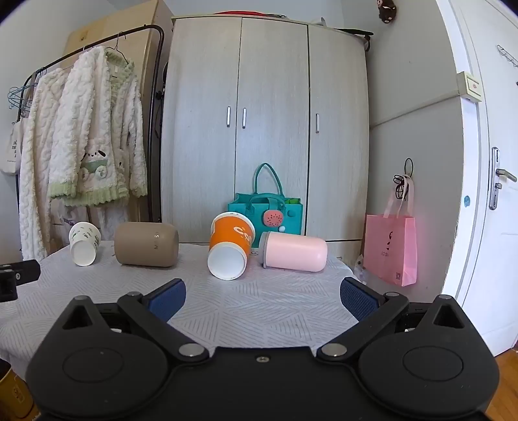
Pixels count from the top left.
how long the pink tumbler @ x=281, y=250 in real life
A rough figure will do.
5 inches
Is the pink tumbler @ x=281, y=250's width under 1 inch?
No
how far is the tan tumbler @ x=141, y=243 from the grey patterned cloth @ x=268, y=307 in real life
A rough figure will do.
9 inches
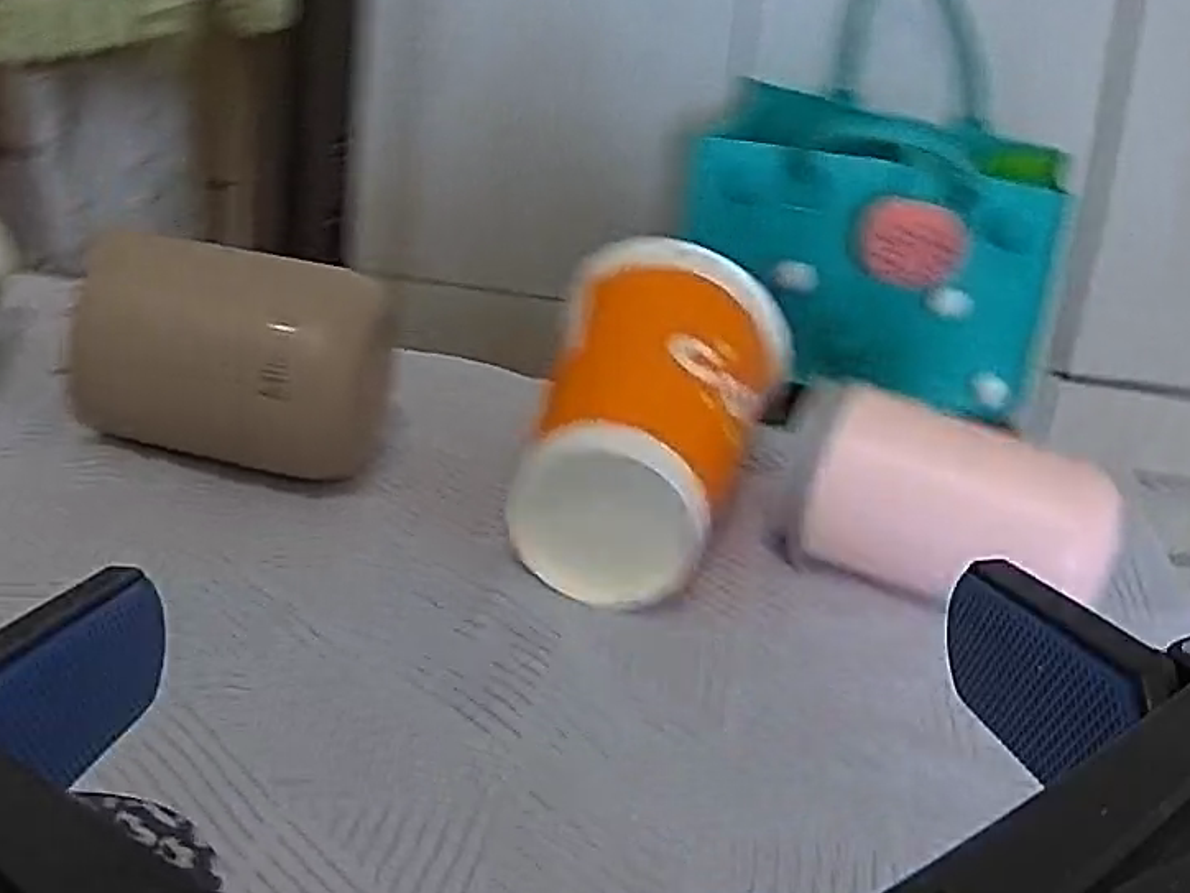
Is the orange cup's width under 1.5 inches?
No
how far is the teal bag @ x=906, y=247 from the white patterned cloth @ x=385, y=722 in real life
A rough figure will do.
26 inches
